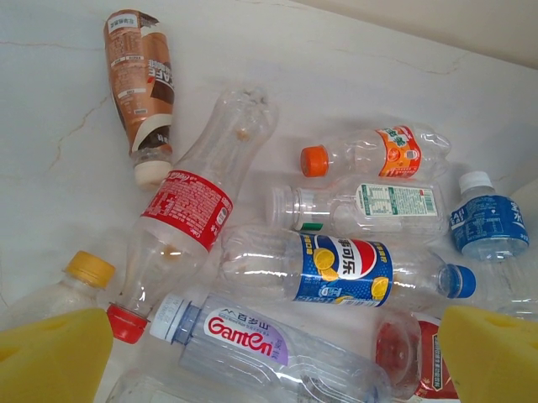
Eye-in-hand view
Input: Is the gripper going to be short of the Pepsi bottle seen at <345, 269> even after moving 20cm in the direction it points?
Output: No
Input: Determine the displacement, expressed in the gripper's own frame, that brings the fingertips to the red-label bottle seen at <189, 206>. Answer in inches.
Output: 2.5in to the left, 1.5in down, 5.9in forward
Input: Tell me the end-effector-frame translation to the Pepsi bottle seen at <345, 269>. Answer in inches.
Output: 2.2in to the right, 3.4in down, 5.5in forward
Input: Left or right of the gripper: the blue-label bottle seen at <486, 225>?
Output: Right
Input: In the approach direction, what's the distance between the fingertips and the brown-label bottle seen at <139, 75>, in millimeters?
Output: 238mm
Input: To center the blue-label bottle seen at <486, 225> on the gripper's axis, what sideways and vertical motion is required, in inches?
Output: 8.0in to the right, 3.3in down
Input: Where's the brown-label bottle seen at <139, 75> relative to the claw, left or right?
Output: Left
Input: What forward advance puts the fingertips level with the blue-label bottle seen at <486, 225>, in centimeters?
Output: 20.3cm
